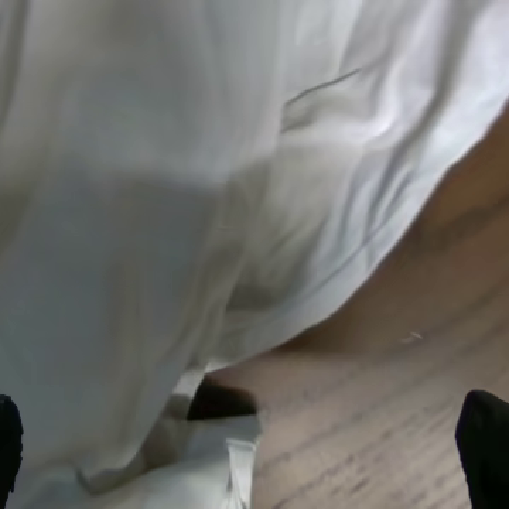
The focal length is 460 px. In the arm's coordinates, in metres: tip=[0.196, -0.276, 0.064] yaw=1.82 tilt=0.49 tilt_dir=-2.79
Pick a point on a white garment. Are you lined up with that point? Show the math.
White garment: pixel (102, 184)
Going straight down, the gripper lands at: (238, 355)
Error right in the picture ≈ -0.051 m
Error up in the picture ≈ 0.062 m
Picture right, in the arm's axes = (cos(yaw), sin(yaw)) = (cos(1.82), sin(1.82)) = (-0.247, 0.969)
Picture up, in the arm's axes = (-sin(yaw), cos(yaw)) = (-0.969, -0.247)
Move = error right * picture right + error up * picture up = -0.051 * (-0.247, 0.969) + 0.062 * (-0.969, -0.247) = (-0.047, -0.065) m
New position = tip + move = (0.196, -0.276) + (-0.047, -0.065) = (0.149, -0.341) m
Distance to move = sqrt((-0.047)^2 + (-0.065)^2) = 0.080 m
Lined up (within 0.02 m)? 0.080 >= 0.02, so no
